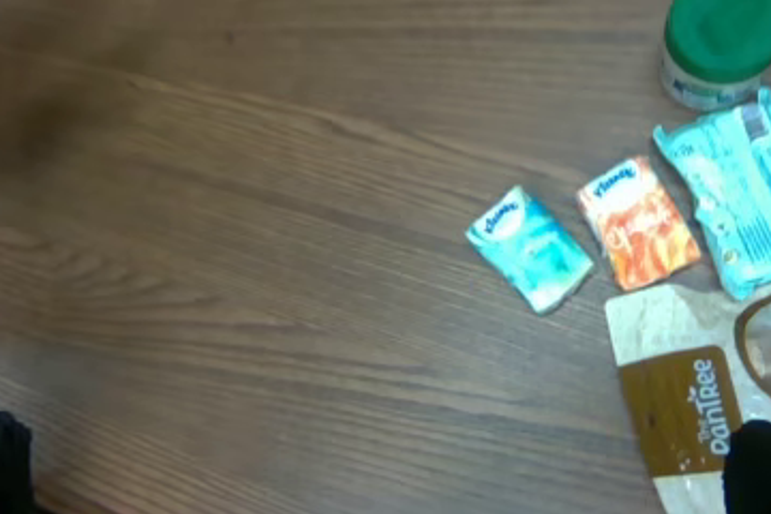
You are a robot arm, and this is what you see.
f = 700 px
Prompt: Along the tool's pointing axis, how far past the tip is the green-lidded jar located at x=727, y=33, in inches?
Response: 12.6 in.

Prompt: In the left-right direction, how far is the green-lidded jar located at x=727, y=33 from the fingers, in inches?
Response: 7.2 in right.

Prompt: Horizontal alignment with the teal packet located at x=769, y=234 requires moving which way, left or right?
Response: Right.

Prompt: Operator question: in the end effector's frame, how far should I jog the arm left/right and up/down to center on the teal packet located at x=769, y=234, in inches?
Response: 8.7 in right, 4.7 in down.

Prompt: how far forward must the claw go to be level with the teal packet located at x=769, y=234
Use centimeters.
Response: 29.6 cm.

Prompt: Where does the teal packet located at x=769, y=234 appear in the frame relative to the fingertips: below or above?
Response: Above.

